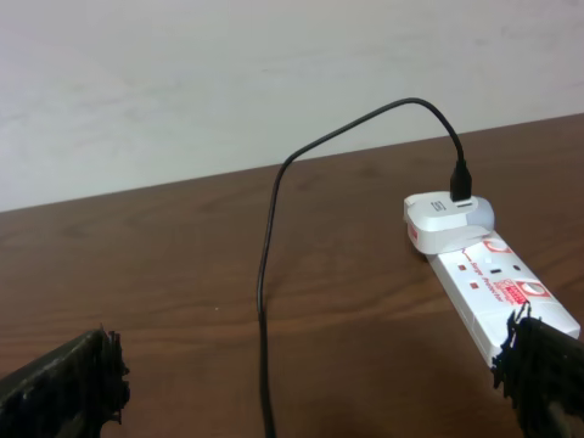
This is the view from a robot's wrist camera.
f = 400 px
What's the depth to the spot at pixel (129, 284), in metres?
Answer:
About 0.417 metres.
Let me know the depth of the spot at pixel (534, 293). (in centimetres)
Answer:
It's roughly 28.1 centimetres from the lens.
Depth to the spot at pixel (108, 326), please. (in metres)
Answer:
About 0.366 metres from the camera.
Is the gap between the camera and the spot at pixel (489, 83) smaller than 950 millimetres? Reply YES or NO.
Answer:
YES.
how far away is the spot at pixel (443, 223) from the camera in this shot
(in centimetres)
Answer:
32.6 centimetres.
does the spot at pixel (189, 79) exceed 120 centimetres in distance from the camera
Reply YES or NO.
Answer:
NO.
